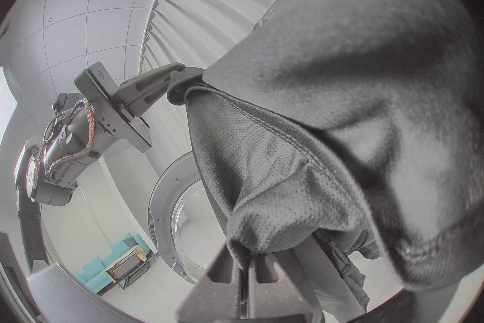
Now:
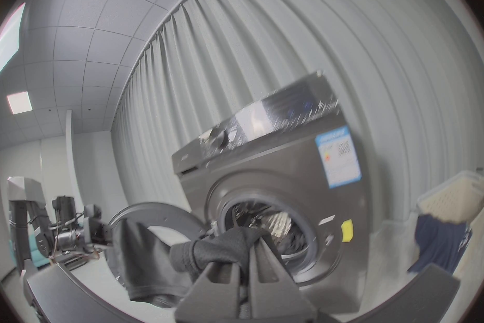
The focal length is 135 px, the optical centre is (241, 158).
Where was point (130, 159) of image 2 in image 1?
[166, 159]
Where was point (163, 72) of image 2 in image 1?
[169, 60]
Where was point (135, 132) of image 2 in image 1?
[163, 130]
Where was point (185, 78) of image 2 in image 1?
[193, 52]
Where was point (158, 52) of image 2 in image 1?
[157, 47]
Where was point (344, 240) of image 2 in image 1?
out of view
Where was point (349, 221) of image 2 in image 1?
out of view
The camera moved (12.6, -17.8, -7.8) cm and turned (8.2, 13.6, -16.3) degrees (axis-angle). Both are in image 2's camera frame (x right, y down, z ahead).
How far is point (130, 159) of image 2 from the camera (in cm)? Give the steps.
Match in image 1: (166, 159)
Lens distortion: too large to triangulate
Depth by eye ≈ 217.2 cm
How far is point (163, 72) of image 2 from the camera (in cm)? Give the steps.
Match in image 1: (169, 60)
Lens distortion: too large to triangulate
Depth by eye ≈ 129.3 cm
